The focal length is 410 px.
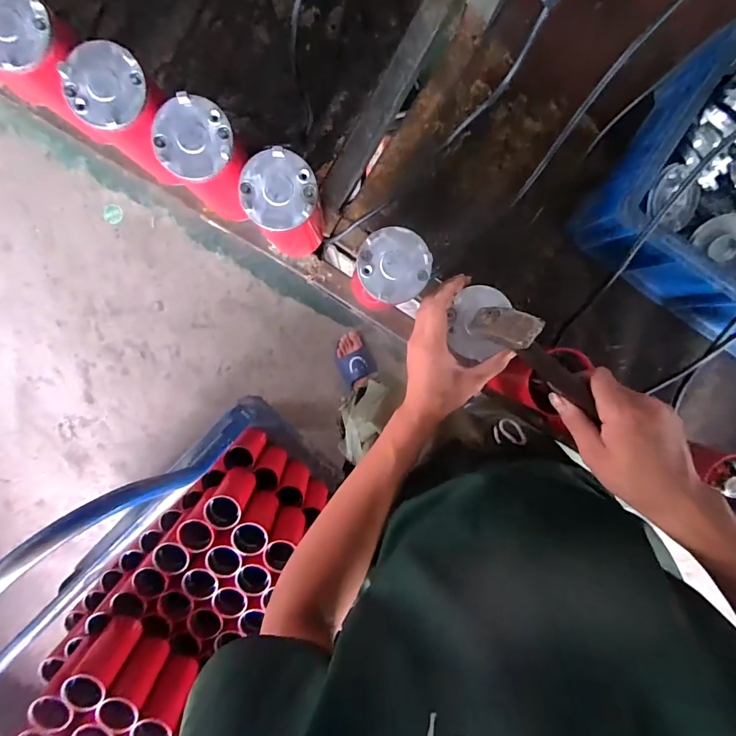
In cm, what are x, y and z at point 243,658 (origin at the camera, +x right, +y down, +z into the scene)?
(-10.2, 23.7, 33.1)

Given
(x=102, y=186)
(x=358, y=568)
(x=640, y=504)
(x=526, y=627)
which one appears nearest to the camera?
(x=526, y=627)

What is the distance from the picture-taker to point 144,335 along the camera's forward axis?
1.39 meters

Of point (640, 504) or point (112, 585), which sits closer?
point (640, 504)

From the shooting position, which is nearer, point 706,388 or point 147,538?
point 706,388

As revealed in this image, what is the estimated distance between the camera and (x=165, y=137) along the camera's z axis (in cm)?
38.6

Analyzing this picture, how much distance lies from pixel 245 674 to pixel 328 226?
1.652 feet

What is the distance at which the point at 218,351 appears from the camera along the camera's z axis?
142.6cm

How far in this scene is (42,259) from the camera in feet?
4.39

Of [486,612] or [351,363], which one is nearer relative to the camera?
[486,612]

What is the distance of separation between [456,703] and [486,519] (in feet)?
0.52

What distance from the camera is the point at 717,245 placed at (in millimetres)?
496

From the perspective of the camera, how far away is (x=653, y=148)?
1.539 feet

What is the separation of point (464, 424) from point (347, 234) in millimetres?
310

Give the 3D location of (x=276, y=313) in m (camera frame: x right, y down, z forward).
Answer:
(-0.311, -0.187, 1.380)

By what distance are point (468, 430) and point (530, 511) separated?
19.2 centimetres

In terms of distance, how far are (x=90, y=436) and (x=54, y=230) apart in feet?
2.30

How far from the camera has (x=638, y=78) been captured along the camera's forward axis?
1.829 ft

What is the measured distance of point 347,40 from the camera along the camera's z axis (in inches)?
21.08

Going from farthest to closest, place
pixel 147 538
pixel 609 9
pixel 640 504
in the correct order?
pixel 147 538, pixel 609 9, pixel 640 504

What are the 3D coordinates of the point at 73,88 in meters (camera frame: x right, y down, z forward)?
(-0.275, -0.260, 0.379)

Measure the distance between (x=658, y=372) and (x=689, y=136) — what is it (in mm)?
326

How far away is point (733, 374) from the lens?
0.64m
